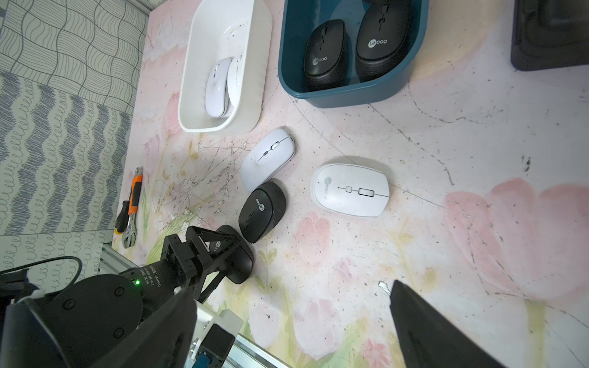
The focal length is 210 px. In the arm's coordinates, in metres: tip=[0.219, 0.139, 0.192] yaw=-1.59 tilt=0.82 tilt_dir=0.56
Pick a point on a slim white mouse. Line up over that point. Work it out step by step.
Slim white mouse: pixel (348, 188)
Where the gripper would land: (367, 252)
Offset right in the image: about -0.011 m
Offset up in the image: about 0.070 m
Image right, in the arm's axes = (cos(yaw), sin(yaw)) = (cos(-1.59), sin(-1.59)) = (-0.019, -1.000)
Image up, in the arm's axes = (-sin(yaw), cos(yaw)) = (1.000, -0.019)
Move = offset right * image right + offset up * image up = -0.011 * (-0.019, -1.000) + 0.070 * (1.000, -0.019) = (0.070, 0.010) m
New position = tip + move = (0.219, 0.139) + (0.070, 0.010) = (0.289, 0.149) m
Distance to move = sqrt(0.070^2 + 0.010^2) = 0.071 m
Lined up before moving (within 0.02 m)? 0.071 >= 0.02, so no
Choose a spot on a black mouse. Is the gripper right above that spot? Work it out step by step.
Black mouse: pixel (326, 52)
Where the gripper would land: (367, 252)
Offset right in the image: about -0.031 m
Offset up in the image: about 0.238 m
Image right, in the arm's axes = (cos(yaw), sin(yaw)) = (cos(-1.59), sin(-1.59)) = (-0.019, -1.000)
Image up, in the arm's axes = (-sin(yaw), cos(yaw)) = (1.000, -0.019)
Move = offset right * image right + offset up * image up = -0.031 * (-0.019, -1.000) + 0.238 * (1.000, -0.019) = (0.239, 0.026) m
New position = tip + move = (0.219, 0.139) + (0.239, 0.026) = (0.458, 0.165) m
Distance to move = sqrt(0.239^2 + 0.026^2) = 0.240 m
Lined up (within 0.02 m)? 0.240 >= 0.02, so no
